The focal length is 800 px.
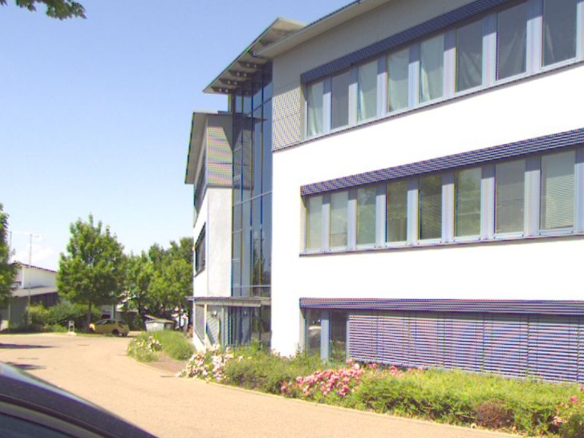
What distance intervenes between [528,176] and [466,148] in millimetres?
1844

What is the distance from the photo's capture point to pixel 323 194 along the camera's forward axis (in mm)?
23041

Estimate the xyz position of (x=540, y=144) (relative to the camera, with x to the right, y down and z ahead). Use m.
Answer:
(5.06, -1.42, 16.45)

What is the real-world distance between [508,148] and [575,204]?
1.99 m

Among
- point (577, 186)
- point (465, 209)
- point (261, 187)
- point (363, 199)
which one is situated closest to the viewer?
point (577, 186)

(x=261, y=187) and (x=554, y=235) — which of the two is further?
(x=261, y=187)

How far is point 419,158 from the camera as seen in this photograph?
63.9ft

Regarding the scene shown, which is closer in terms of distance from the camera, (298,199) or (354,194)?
(354,194)

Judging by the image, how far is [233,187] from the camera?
3299 cm

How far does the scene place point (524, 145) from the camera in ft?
55.1

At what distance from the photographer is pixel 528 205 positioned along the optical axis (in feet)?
54.9

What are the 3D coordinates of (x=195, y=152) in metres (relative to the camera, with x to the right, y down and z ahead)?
(-5.07, -3.31, 42.64)

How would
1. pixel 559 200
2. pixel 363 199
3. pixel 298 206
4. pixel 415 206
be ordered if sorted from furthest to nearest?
pixel 298 206, pixel 363 199, pixel 415 206, pixel 559 200

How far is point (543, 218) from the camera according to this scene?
54.1ft

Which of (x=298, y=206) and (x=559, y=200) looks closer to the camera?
(x=559, y=200)

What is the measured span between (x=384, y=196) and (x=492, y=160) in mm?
3715

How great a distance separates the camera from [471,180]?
1832cm

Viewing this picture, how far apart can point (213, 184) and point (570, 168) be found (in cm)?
1868

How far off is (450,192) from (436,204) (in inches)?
96.6

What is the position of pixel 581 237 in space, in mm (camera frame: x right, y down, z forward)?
(5599, 360, 15377)

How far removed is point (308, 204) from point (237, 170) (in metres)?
10.0

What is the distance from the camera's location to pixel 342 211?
73.6 feet

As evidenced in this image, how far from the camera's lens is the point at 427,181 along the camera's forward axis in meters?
21.7
